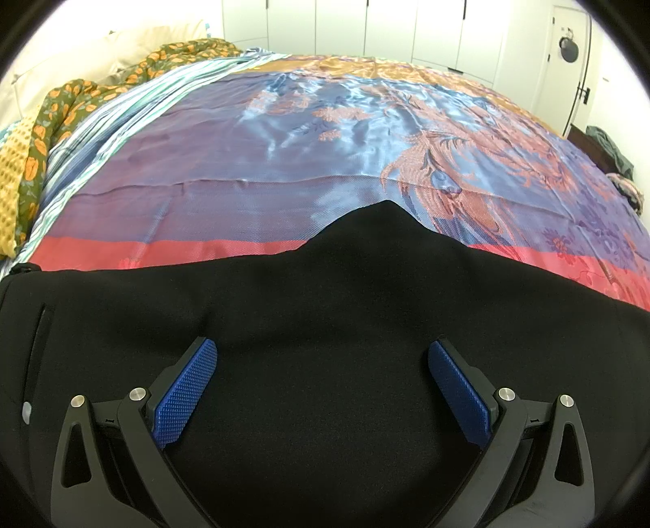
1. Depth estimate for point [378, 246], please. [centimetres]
12.2 cm.
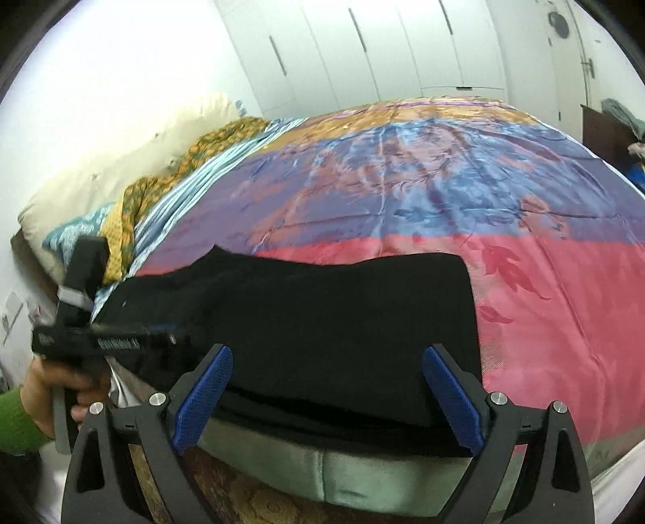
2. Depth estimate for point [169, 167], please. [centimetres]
107.8 cm.
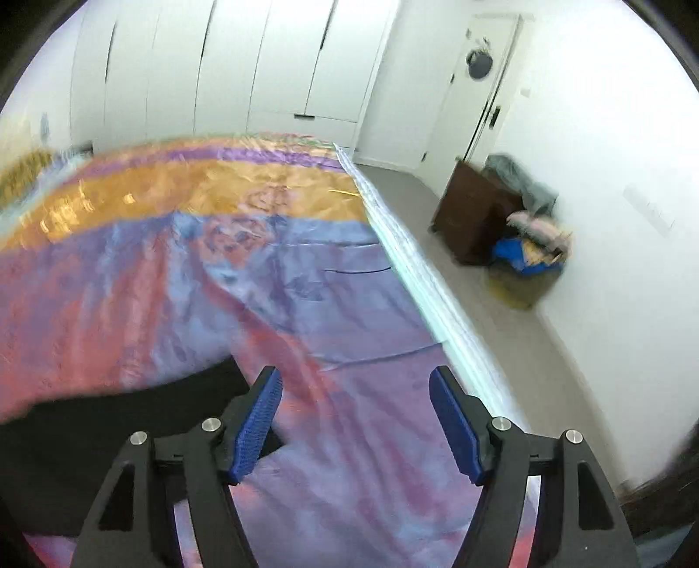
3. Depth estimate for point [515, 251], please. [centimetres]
123.2 cm.
